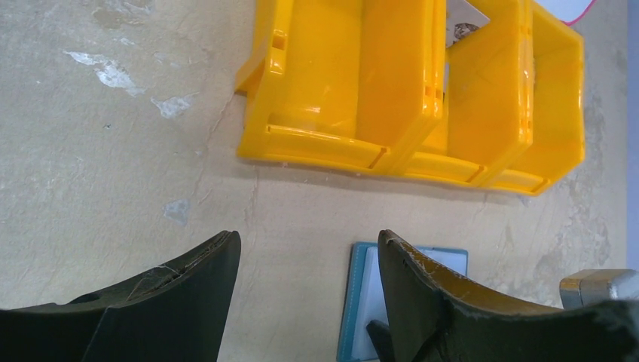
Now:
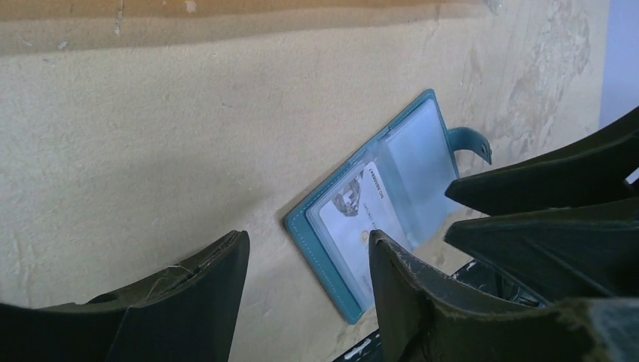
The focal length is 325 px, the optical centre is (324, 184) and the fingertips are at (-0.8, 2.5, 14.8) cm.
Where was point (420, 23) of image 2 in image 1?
[473, 202]
